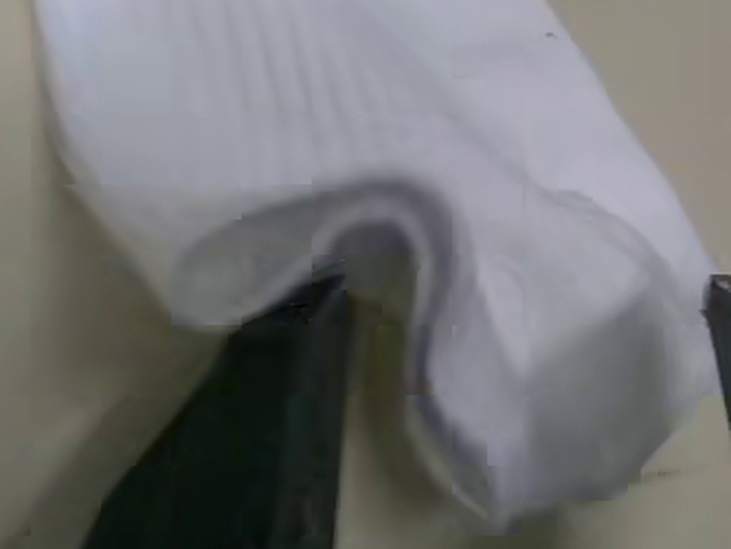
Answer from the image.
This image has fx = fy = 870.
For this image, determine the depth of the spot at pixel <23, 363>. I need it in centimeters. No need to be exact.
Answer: It's about 10 centimeters away.
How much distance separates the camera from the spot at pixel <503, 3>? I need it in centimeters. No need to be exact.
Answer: Estimated at 14 centimeters.
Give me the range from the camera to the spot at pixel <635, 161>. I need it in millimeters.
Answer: The spot at pixel <635, 161> sits about 131 millimeters away.
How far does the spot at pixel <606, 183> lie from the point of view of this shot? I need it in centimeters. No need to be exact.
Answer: Maybe 12 centimeters.
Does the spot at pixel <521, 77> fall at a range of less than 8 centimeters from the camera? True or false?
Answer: false
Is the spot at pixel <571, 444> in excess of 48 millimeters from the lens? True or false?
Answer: true
